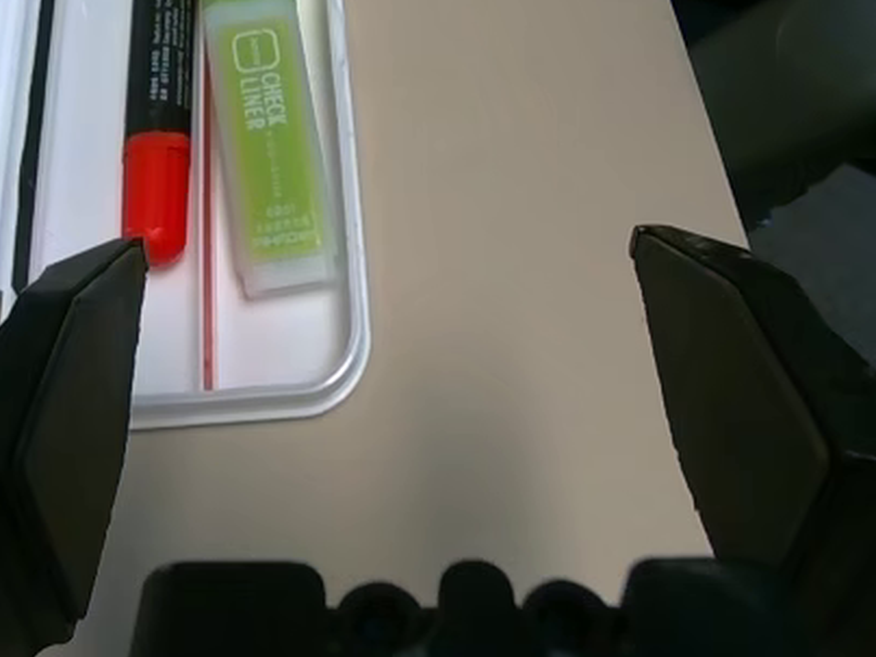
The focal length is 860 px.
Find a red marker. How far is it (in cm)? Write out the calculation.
Position in the image: (157, 163)
Endpoints: (129, 71), (192, 73)
Apparent size = sqrt((192 - 129)**2 + (73 - 71)**2) = 63 px
True size ~ 1.7 cm
Distance from the camera = focal length * true size / apparent size = 860 * 1.7 / 63 = 23.2 cm
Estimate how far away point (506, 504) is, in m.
0.19
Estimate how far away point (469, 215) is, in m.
0.22
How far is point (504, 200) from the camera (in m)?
0.23
